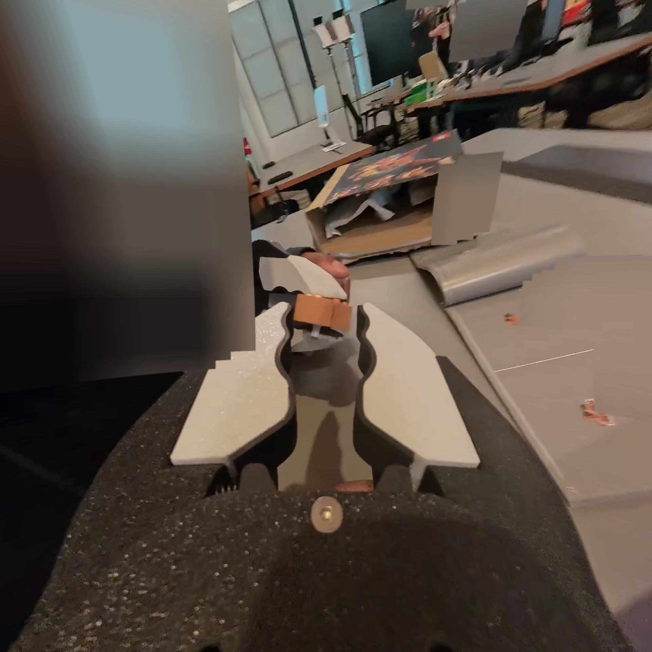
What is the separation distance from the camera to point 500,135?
26.76 inches

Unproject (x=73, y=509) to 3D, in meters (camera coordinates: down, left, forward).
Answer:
(0.122, 0.167, 0.181)

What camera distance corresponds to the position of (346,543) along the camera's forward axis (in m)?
0.046

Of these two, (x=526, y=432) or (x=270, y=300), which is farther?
(x=270, y=300)

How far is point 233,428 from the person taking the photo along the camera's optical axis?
0.068 m

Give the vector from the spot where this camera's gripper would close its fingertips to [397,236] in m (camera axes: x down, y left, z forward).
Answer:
(-0.140, -0.119, 0.313)

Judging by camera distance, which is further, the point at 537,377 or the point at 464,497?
the point at 537,377

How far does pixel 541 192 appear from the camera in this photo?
1.368 feet

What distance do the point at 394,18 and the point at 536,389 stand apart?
676.3 centimetres

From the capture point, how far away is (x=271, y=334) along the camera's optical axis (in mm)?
102

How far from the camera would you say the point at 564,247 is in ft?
0.850

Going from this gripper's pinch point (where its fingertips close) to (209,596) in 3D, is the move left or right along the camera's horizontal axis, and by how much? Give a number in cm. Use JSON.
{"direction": "left", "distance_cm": 1.7}

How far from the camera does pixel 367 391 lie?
0.262ft

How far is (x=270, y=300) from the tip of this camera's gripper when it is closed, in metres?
0.107

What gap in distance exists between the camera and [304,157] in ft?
7.312

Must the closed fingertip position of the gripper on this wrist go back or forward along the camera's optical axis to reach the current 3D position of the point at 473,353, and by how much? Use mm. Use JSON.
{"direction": "forward", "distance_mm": 95}

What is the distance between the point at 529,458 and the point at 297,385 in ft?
0.784

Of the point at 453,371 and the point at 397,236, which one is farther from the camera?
the point at 397,236

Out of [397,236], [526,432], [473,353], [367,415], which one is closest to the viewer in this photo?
[367,415]

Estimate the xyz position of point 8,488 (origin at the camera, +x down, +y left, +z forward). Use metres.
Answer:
(0.093, 0.181, 0.157)

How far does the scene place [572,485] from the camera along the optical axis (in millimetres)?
157

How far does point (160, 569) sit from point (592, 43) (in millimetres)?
5398

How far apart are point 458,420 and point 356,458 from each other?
15.9cm

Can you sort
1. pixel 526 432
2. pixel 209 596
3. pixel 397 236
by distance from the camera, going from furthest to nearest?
1. pixel 397 236
2. pixel 526 432
3. pixel 209 596

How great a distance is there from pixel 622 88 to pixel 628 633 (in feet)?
10.220

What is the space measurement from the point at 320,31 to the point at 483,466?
213.45 inches

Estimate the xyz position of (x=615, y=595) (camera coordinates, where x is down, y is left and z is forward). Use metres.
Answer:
(0.125, -0.134, 0.127)
